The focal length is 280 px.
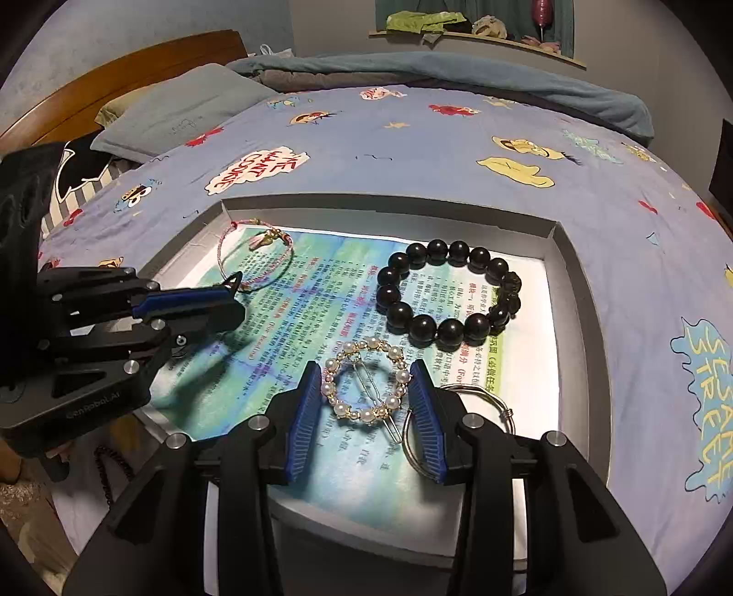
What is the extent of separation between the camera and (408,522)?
0.276 ft

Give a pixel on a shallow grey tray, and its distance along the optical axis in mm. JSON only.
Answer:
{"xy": [390, 203], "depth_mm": 192}

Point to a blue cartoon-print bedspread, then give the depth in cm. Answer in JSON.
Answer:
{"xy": [413, 147], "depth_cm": 34.9}

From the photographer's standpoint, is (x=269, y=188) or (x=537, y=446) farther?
(x=269, y=188)

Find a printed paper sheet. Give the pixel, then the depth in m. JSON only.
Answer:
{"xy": [312, 292], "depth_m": 0.180}

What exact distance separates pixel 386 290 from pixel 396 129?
1.315ft

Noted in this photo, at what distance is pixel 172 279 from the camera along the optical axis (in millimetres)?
203

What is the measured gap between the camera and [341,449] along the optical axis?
0.11m

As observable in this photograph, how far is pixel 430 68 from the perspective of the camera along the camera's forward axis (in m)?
0.74

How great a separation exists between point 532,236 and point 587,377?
0.11 m

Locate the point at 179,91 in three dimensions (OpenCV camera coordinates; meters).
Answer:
(-0.669, -0.763, 0.648)

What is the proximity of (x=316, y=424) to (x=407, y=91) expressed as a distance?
38.25 inches

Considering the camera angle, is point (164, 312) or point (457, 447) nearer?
point (457, 447)

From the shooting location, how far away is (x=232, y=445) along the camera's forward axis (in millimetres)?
66

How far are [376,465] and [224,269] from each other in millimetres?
186

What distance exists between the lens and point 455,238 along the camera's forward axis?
0.615 ft

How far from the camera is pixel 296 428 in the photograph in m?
0.08

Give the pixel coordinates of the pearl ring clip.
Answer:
[363, 383]

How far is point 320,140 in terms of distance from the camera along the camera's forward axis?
1.371 ft

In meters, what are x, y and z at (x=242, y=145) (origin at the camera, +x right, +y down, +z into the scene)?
(-0.246, -0.318, 0.478)
